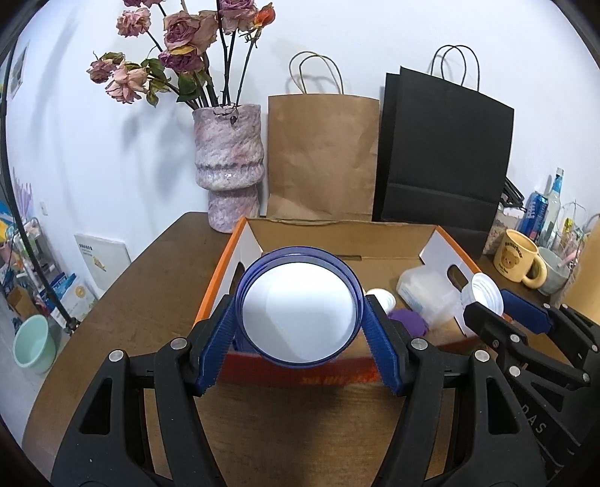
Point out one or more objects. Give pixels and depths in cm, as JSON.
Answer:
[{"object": "blue-rimmed lid", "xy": [298, 313], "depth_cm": 11.2}, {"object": "pink vase", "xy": [228, 165], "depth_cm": 35.0}]

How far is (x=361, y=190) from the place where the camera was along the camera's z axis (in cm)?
39.5

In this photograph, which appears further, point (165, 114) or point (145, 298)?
point (165, 114)

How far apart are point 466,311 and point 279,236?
0.919 ft

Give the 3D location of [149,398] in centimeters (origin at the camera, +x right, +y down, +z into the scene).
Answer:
(-14.9, 16.0, 15.1)

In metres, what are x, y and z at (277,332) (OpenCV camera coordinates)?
(-0.010, 0.047, 0.107)

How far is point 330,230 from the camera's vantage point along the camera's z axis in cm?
35.0

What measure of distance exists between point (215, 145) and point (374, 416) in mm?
411

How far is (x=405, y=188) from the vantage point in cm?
34.6

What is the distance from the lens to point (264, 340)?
0.106 metres

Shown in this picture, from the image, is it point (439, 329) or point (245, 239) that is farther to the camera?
point (245, 239)

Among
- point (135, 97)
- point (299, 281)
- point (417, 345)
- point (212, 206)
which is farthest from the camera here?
point (212, 206)

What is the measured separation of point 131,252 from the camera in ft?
2.167

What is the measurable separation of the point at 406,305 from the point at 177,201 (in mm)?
556

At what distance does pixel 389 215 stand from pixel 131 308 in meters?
0.428

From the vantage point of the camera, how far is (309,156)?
39.0 centimetres

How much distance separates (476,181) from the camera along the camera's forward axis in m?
0.314

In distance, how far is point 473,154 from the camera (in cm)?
29.5
